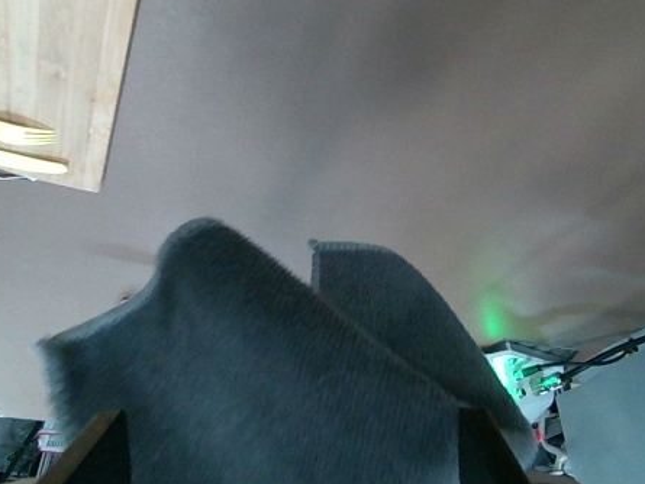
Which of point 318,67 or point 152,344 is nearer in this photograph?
point 152,344

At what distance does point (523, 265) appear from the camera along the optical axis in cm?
74.5

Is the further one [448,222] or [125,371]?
[448,222]

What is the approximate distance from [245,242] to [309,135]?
0.344 meters

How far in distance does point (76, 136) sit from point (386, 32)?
299 mm

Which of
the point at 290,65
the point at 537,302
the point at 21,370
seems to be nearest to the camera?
the point at 290,65

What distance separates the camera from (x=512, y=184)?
59.8 centimetres

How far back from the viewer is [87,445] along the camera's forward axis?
0.431 feet

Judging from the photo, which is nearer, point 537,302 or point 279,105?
point 279,105

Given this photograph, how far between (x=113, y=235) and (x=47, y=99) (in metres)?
0.235

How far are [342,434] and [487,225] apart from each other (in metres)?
0.528

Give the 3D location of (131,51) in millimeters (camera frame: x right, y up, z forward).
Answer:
(-156, 156, 451)

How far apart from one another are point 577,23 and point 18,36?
0.435 m

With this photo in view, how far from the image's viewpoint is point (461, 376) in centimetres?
19.3

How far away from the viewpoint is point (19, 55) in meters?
0.439

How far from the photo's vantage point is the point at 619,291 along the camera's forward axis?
2.663 ft

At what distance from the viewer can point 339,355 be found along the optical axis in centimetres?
18.6

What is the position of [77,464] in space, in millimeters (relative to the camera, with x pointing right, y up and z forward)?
(-53, -48, 124)

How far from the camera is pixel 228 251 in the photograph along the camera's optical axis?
203 mm

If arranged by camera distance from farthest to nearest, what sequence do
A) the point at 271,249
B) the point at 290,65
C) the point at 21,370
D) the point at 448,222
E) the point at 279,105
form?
the point at 21,370 > the point at 271,249 > the point at 448,222 > the point at 279,105 > the point at 290,65

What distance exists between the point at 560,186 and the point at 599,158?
2.07 inches

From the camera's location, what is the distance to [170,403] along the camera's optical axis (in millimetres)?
189

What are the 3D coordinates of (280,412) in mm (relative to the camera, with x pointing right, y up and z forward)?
(-13, -55, 184)
